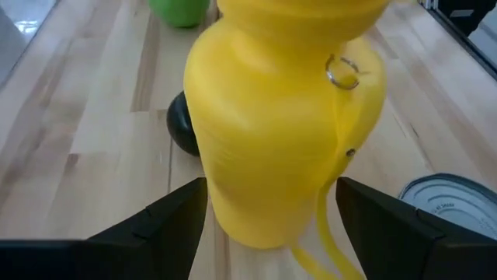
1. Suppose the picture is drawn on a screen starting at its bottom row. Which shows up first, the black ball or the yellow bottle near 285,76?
The black ball.
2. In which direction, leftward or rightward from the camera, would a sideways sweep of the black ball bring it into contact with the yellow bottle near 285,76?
Rightward.
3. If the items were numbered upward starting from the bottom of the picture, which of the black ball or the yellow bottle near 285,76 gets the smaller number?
The black ball.
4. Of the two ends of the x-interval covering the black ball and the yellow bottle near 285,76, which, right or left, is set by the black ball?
Left.
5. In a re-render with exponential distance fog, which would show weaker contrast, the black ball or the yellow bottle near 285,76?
The black ball.
